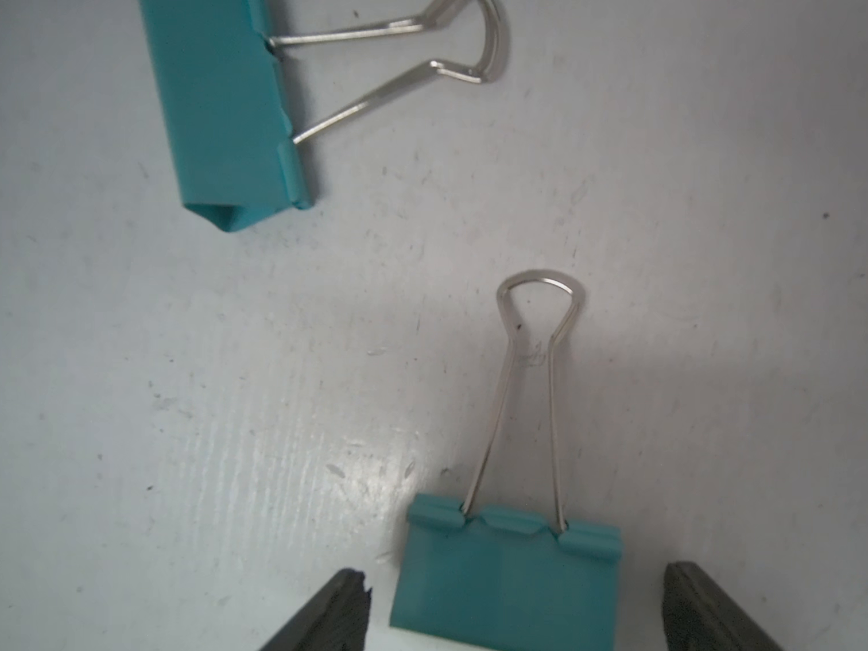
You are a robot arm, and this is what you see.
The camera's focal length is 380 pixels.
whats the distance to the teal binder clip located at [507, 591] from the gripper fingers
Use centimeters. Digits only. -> 0.8
